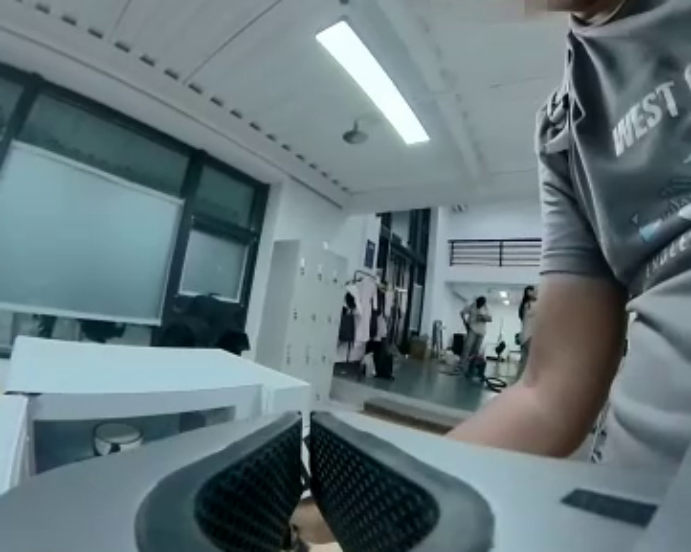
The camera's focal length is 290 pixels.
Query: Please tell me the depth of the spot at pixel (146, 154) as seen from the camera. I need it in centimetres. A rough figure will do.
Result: Around 233 cm.
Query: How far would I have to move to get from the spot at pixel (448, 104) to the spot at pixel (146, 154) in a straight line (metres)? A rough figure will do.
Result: Looks like 2.77 m.
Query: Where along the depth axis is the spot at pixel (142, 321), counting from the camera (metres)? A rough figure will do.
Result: Approximately 2.35 m.
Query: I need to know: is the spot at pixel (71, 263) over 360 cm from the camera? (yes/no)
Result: No
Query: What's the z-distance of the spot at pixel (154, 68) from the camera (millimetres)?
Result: About 1835 mm.
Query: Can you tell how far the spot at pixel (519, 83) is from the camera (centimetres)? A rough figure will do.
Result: Approximately 183 cm.
